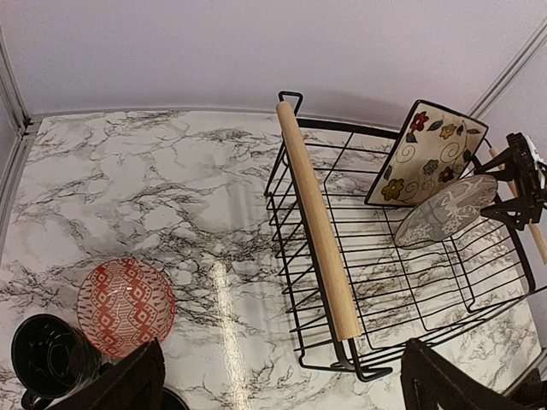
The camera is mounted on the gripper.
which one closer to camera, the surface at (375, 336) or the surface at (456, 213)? The surface at (375, 336).
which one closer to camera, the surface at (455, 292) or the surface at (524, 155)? The surface at (524, 155).
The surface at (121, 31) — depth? 0.371 m.
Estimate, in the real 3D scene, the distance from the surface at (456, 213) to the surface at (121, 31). 0.678 m.
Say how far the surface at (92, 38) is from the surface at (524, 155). 0.679 m.
